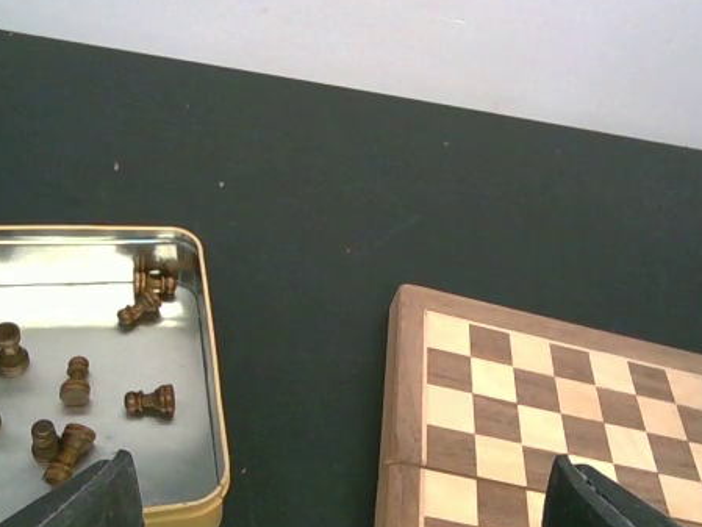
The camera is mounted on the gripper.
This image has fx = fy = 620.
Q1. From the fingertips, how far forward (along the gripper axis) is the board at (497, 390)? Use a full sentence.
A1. Ignoring sideways offset, the board at (497, 390) is ahead of the fingertips along the gripper's axis by 26.0 cm.

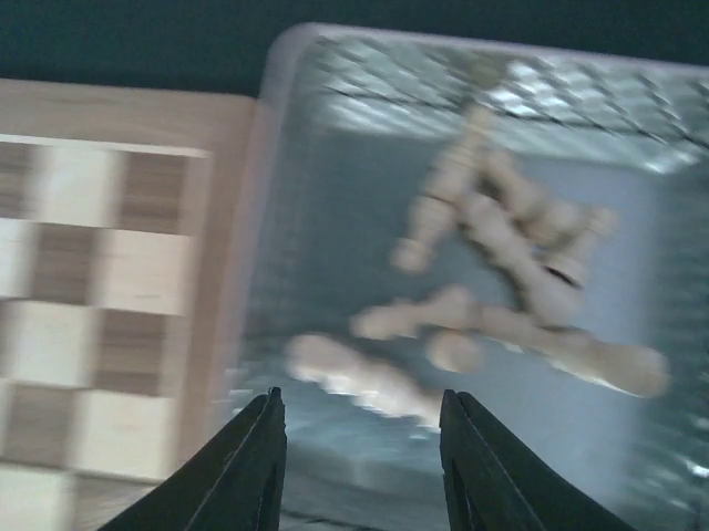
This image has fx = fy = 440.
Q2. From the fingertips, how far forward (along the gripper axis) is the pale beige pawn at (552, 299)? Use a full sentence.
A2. Ignoring sideways offset, the pale beige pawn at (552, 299) is ahead of the fingertips along the gripper's axis by 6.5 cm.

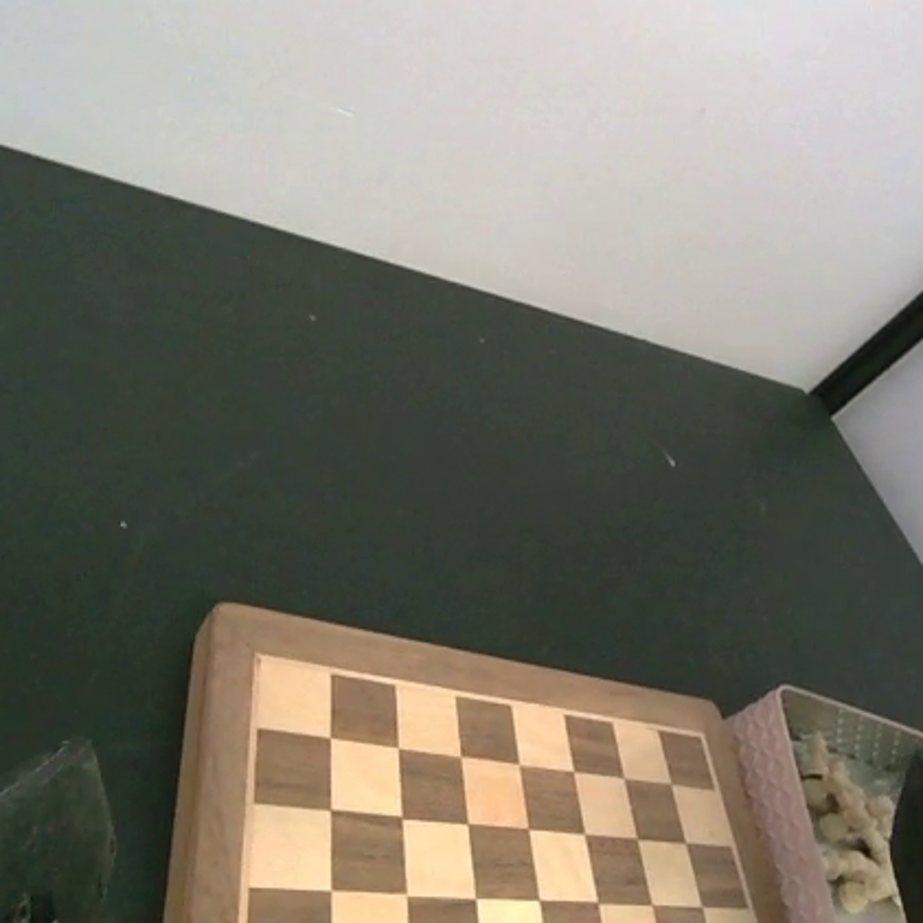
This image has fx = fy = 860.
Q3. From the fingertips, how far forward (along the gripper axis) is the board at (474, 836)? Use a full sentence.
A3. Ignoring sideways offset, the board at (474, 836) is ahead of the fingertips along the gripper's axis by 19.0 cm.

